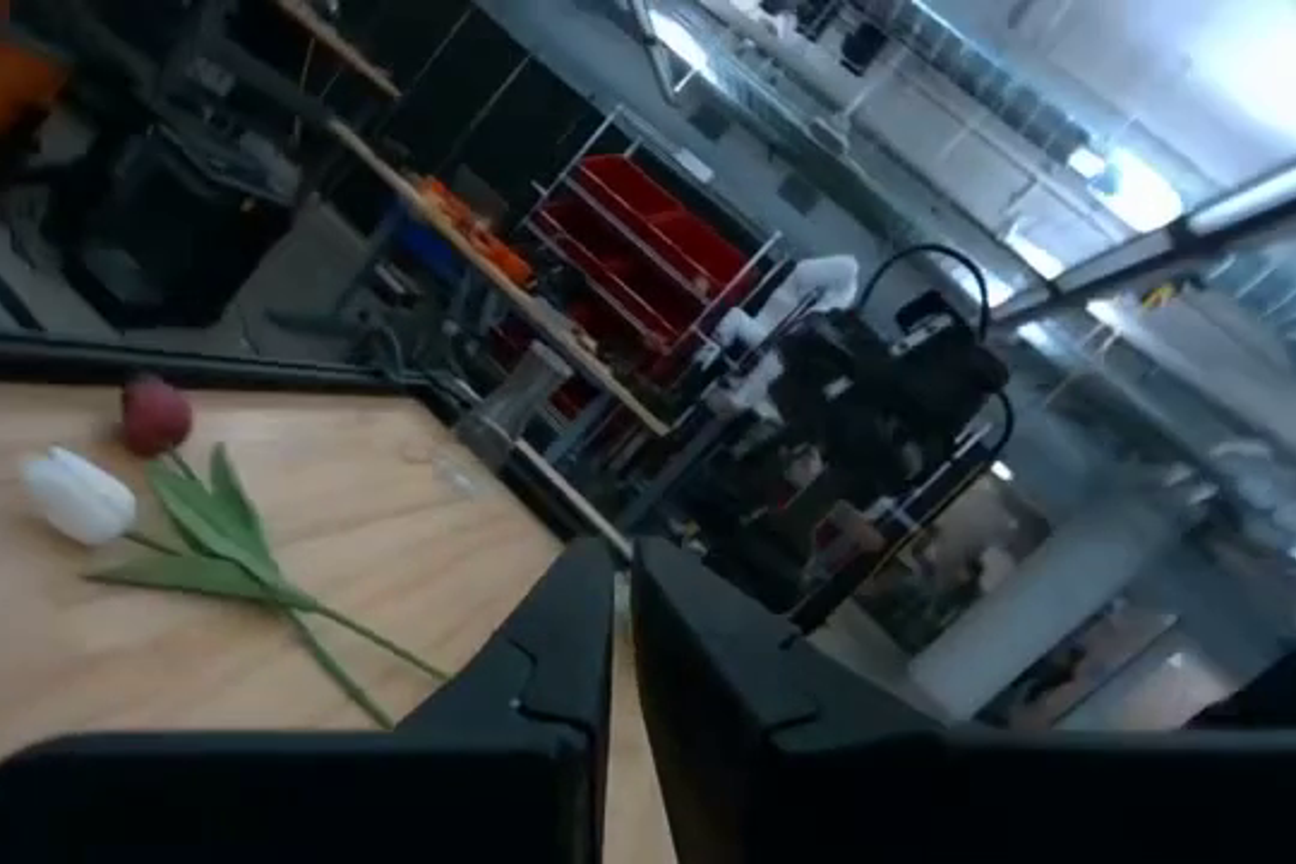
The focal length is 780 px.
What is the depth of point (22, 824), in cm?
3.6
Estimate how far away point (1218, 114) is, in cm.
295.4
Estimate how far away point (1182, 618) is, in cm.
441.4
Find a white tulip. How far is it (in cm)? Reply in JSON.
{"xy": [85, 502], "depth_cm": 31.7}
